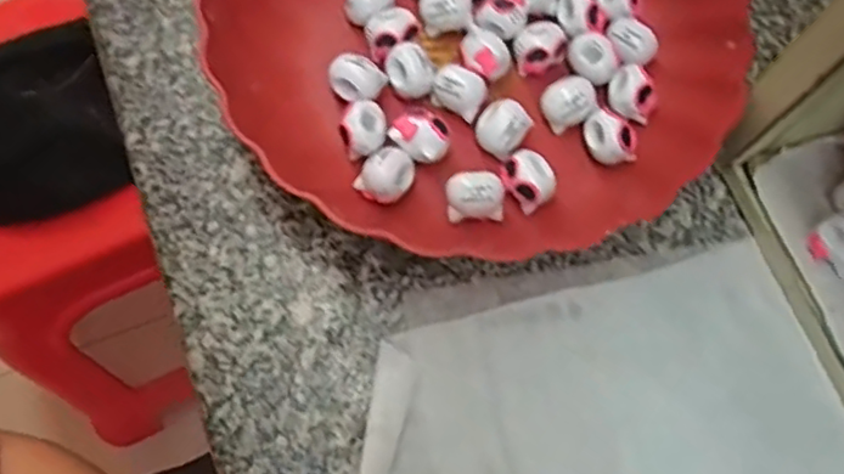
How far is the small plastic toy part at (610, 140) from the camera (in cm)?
33.0
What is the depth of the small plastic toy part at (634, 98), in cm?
33.8
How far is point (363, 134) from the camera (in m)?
0.318
